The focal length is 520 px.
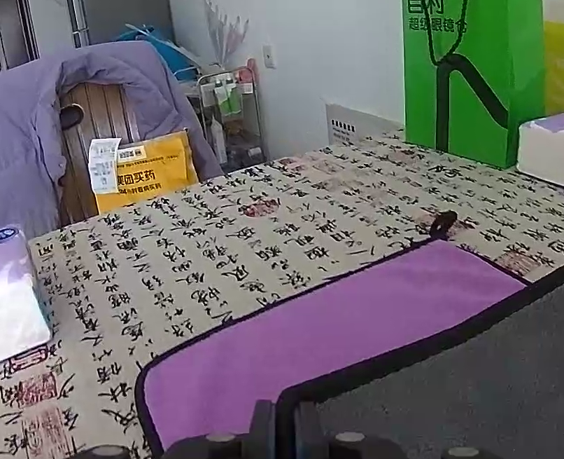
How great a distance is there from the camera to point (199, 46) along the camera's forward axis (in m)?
2.625

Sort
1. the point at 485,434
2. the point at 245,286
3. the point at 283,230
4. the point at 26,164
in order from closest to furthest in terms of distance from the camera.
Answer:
the point at 485,434, the point at 245,286, the point at 283,230, the point at 26,164

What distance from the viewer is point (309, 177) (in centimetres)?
63.7

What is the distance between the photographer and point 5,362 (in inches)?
14.47

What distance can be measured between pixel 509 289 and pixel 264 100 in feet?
6.124

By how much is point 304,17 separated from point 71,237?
133.3 cm

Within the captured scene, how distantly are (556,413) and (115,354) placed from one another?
0.298m

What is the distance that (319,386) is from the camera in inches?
6.57

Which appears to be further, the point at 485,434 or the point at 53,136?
the point at 53,136

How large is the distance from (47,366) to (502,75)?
1.848ft

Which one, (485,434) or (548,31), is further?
(548,31)

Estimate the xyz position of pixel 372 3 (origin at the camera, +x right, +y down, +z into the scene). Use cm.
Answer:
(24.3, -62.1, 132.3)

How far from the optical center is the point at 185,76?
240.5cm

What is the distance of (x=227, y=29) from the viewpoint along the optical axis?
2.235 metres

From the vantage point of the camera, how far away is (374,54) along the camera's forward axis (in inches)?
54.77

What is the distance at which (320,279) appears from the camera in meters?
0.424

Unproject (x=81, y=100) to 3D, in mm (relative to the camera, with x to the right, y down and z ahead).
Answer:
(-393, -261, 963)

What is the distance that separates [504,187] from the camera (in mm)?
554

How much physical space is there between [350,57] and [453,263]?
1216mm

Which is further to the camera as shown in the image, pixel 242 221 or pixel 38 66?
pixel 38 66

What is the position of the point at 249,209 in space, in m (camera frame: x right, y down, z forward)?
(-0.036, -0.022, 0.575)

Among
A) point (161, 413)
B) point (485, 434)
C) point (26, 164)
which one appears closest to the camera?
point (485, 434)

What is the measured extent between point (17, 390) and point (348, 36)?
139.0 centimetres
